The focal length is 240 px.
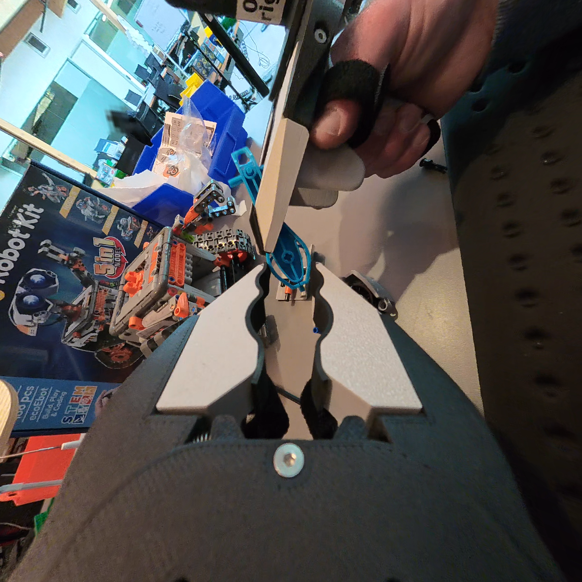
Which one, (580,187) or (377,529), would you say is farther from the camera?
(580,187)

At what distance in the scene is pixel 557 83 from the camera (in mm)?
155

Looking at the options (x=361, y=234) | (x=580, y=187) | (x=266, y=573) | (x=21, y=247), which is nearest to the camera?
(x=266, y=573)

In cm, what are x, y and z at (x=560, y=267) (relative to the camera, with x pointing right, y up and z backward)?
(13.8, 1.2, -12.5)

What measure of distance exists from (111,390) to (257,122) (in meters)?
0.524

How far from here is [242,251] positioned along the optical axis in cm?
32.0

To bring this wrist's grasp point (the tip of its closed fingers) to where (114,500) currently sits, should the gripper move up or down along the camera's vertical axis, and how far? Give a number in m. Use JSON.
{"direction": "down", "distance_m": 0.053}

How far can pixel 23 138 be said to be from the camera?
169.85 inches

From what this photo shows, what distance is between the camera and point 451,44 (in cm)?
13.5

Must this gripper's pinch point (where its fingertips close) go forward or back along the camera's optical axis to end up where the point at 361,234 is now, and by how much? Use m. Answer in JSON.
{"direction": "forward", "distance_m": 0.084}

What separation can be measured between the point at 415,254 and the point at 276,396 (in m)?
0.174

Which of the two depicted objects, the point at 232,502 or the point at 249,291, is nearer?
the point at 232,502

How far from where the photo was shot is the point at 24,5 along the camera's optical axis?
163.61 inches

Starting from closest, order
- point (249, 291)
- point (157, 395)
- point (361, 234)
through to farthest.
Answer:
point (157, 395) → point (249, 291) → point (361, 234)

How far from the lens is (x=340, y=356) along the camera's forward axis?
7.6 cm

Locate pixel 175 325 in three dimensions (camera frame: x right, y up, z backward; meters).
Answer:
(-0.080, -0.024, -0.169)

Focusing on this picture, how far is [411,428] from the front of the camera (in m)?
0.058

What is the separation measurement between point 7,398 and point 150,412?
0.296 m

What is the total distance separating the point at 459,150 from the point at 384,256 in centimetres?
9.2

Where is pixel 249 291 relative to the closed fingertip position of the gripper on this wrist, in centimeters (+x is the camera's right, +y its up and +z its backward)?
(-1.8, -1.6, 4.5)

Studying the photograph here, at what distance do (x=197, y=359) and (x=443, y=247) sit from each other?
188mm

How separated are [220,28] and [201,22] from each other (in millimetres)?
2353

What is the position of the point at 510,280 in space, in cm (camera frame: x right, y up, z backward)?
(12.2, 0.6, -13.6)

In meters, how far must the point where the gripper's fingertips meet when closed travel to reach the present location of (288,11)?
0.167

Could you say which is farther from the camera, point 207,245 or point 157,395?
point 207,245

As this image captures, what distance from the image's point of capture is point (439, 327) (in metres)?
0.168

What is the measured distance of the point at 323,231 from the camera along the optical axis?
268 millimetres
